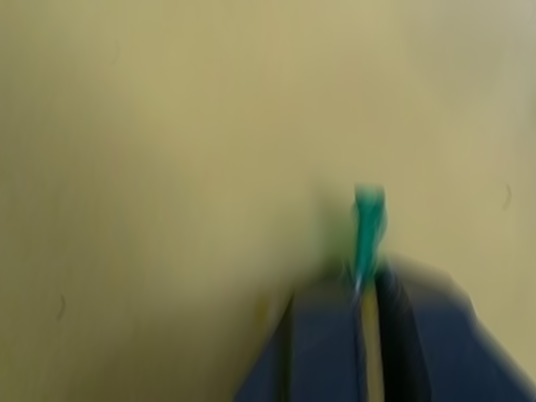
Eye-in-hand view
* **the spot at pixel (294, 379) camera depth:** 67 mm.
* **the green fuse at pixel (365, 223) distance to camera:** 104 mm.
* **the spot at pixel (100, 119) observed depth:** 90 mm.
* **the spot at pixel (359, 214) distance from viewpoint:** 105 mm.
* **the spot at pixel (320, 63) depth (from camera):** 131 mm.
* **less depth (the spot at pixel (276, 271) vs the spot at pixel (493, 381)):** The spot at pixel (493, 381).
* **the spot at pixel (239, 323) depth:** 88 mm.
